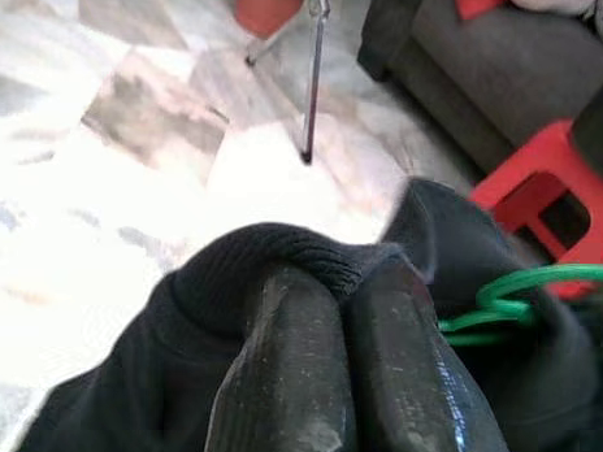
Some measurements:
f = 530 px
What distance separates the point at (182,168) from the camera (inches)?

45 inches.

